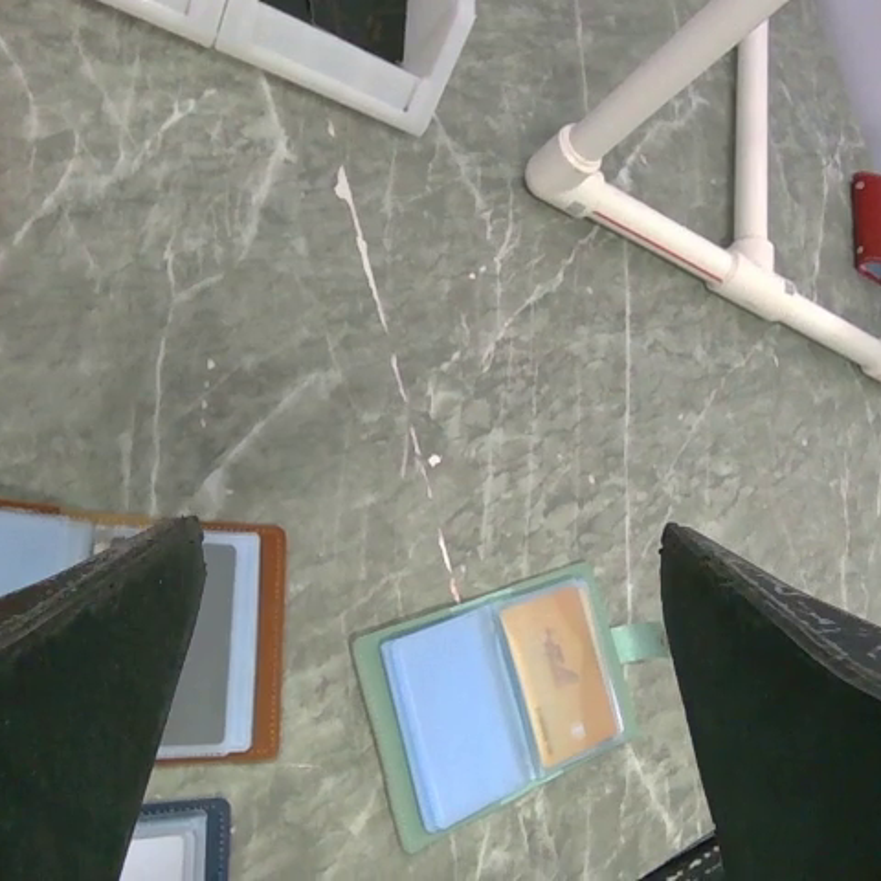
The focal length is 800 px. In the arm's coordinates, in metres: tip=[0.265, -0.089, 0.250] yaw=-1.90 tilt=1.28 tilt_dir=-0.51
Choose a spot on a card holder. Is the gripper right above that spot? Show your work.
Card holder: at (492, 680)
Where the gripper would land: (167, 642)
Error right in the image ≈ 0.164 m
Error up in the image ≈ -0.010 m
Image right, in the arm's axes = (cos(yaw), sin(yaw)) = (cos(-1.90), sin(-1.90)) = (-0.323, -0.946)
Image up, in the arm's axes = (-sin(yaw), cos(yaw)) = (0.946, -0.323)
Move = error right × image right + error up × image up = 0.164 × (-0.323, -0.946) + (-0.010) × (0.946, -0.323) = (-0.062, -0.152) m
New position = tip + move = (0.265, -0.089) + (-0.062, -0.152) = (0.203, -0.241) m
Length of the move = √((-0.062)² + (-0.152)²) = 0.164 m
Lined up (within 0.02 m)? 0.164 ≥ 0.02, so no
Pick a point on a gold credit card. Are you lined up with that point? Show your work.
Gold credit card: at (546, 623)
Where the gripper would land: (167, 642)
Error right in the image ≈ 0.199 m
Error up in the image ≈ 0.021 m
Image right, in the arm's axes = (cos(yaw), sin(yaw)) = (cos(-1.90), sin(-1.90)) = (-0.323, -0.946)
Image up, in the arm's axes = (-sin(yaw), cos(yaw)) = (0.946, -0.323)
Move = error right × image right + error up × image up = 0.199 × (-0.323, -0.946) + 0.021 × (0.946, -0.323) = (-0.044, -0.195) m
New position = tip + move = (0.265, -0.089) + (-0.044, -0.195) = (0.221, -0.284) m
Length of the move = √((-0.044)² + (-0.195)²) = 0.200 m
Lined up (within 0.02 m)? 0.200 ≥ 0.02, so no
